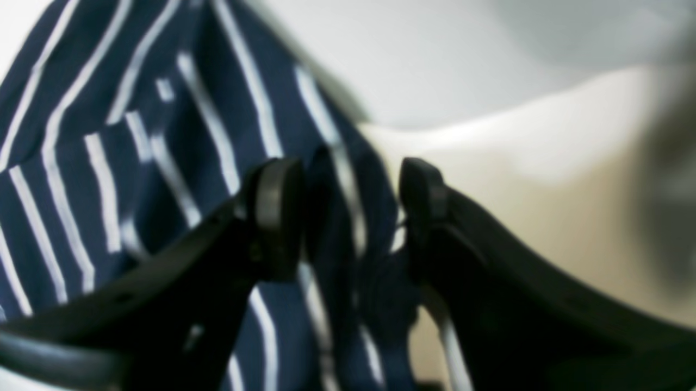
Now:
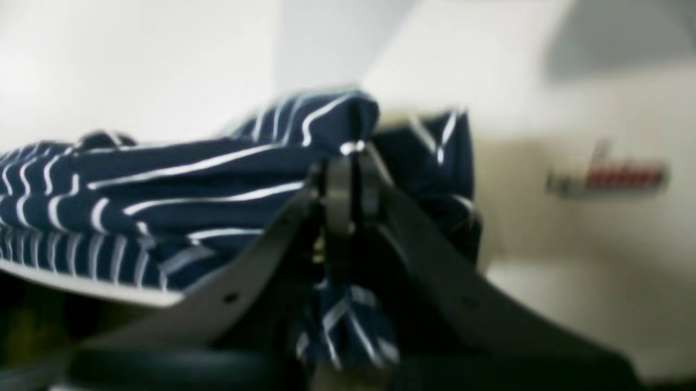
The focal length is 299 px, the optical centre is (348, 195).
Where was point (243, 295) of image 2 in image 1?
on the gripper
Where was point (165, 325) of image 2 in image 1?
on the gripper
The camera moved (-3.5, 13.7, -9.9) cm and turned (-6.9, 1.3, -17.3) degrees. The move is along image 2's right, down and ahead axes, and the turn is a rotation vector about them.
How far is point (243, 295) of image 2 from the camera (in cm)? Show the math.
In image 1: it moves with the camera, so can't triangulate
Depth by eye: about 5.9 cm
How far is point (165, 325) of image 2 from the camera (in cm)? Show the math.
In image 1: it moves with the camera, so can't triangulate
Depth by eye: about 5.2 cm
